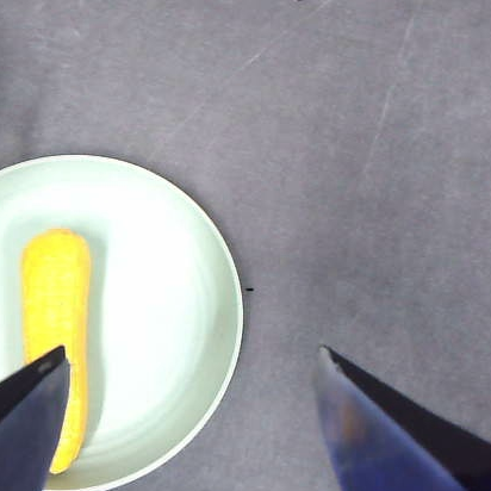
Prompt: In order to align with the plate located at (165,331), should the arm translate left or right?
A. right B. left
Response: B

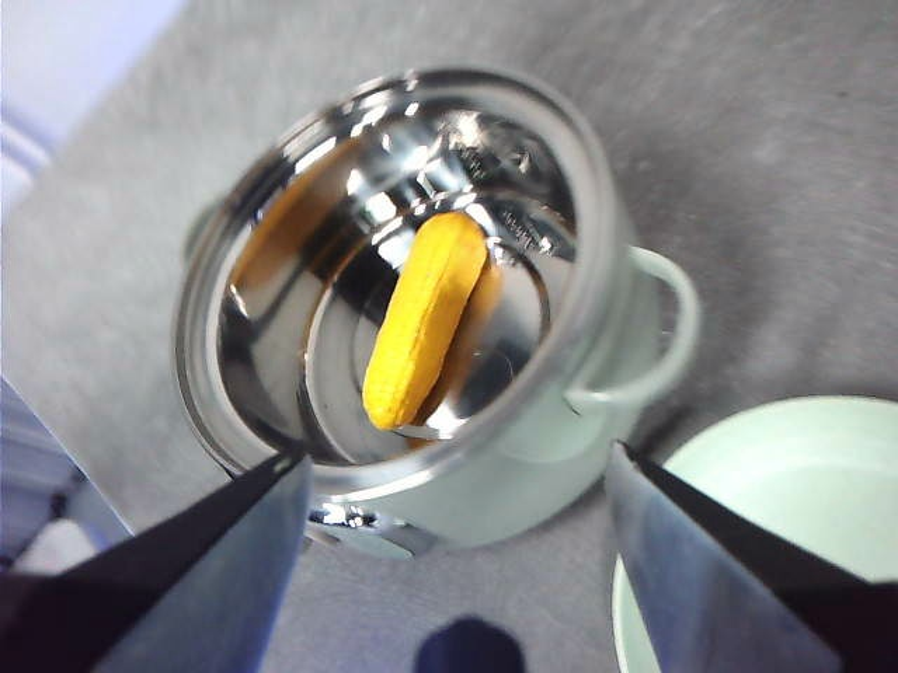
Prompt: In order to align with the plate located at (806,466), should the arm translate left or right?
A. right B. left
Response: A

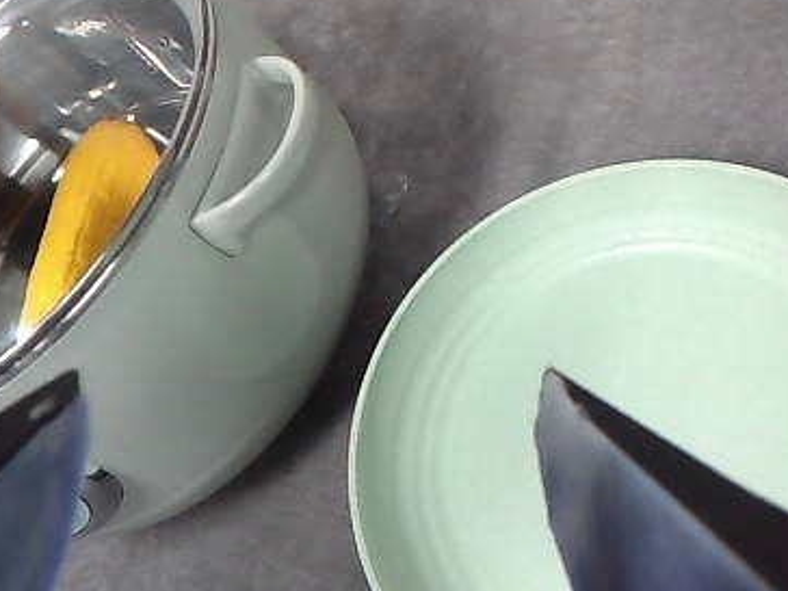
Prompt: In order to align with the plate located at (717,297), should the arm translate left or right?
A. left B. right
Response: B

